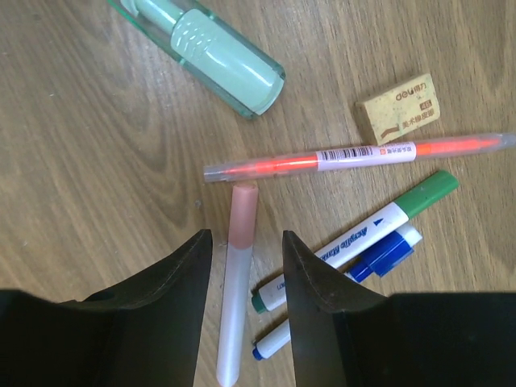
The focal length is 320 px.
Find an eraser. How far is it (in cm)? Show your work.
Location: (393, 113)
Endpoints: (366, 125), (435, 93)
Size in pixels = sqrt((435 - 366)^2 + (125 - 93)^2) = 76 px
Physical size: about 3.4 cm
Distance = focal length * physical size / size in pixels = 320 * 3.4 / 76 = 14.3 cm
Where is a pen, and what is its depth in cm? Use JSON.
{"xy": [404, 152], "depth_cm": 15.1}
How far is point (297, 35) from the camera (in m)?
0.142
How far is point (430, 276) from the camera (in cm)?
18.3
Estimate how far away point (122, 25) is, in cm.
13.5
